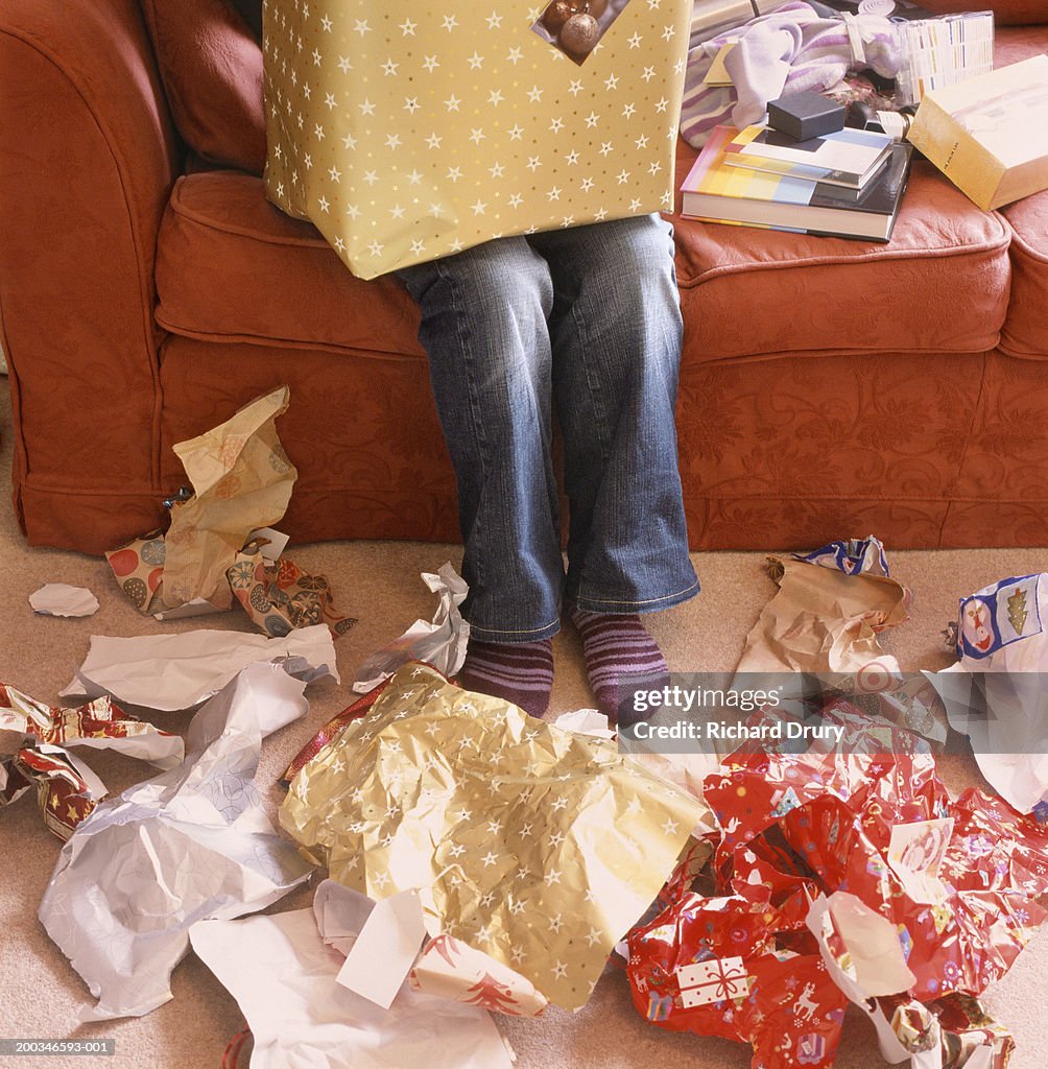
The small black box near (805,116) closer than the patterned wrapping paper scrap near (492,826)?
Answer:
no
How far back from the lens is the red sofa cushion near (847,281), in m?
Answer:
2.05 metres
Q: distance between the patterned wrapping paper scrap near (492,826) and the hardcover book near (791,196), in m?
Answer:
0.78 metres
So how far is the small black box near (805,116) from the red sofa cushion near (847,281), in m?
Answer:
0.22 metres
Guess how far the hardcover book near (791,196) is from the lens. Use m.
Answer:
2.07 metres
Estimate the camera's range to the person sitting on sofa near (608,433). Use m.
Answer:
2.03 metres
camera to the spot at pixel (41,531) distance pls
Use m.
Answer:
2.18 metres
